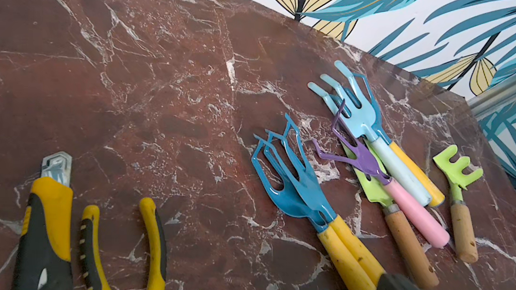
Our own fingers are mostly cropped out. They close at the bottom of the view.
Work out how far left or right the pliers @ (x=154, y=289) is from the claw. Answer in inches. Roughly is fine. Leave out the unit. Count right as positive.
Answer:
-2
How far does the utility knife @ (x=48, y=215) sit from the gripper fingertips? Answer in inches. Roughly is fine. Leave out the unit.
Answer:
7
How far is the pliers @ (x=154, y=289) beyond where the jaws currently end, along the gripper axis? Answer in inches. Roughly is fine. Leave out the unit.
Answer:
3
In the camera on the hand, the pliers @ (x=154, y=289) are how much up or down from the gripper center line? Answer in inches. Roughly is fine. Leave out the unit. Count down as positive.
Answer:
5
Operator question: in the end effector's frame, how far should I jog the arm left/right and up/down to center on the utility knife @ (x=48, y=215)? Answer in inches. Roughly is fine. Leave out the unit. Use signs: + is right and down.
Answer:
(-5, 3)
